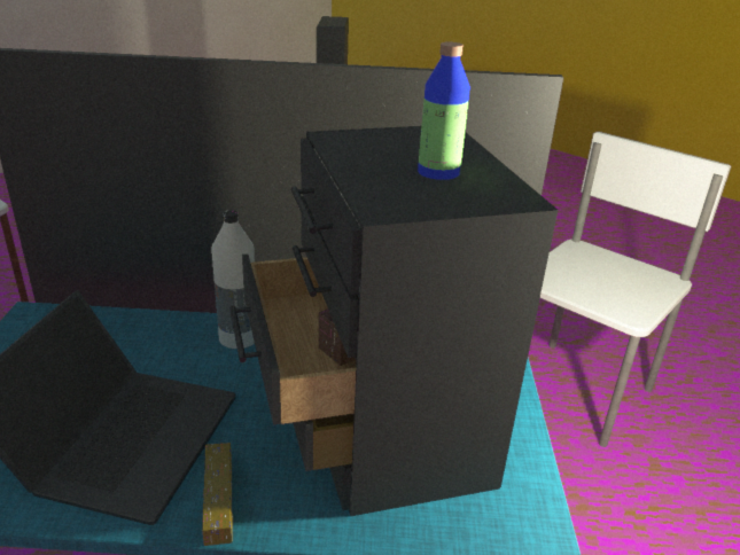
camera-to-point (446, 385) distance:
105.0 centimetres
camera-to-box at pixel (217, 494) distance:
111.9 centimetres
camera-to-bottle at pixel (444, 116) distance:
97.1 centimetres
